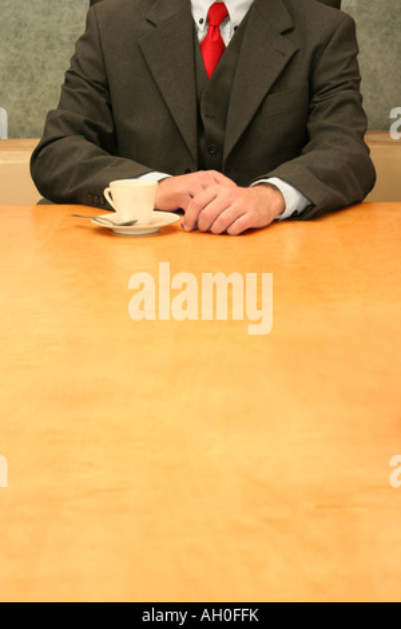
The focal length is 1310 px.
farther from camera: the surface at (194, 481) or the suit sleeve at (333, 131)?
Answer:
the suit sleeve at (333, 131)
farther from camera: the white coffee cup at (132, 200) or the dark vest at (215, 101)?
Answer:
the dark vest
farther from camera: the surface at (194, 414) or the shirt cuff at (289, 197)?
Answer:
the shirt cuff at (289, 197)
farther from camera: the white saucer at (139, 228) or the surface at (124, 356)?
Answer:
the white saucer at (139, 228)
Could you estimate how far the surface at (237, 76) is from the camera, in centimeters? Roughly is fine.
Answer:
roughly 236 centimeters
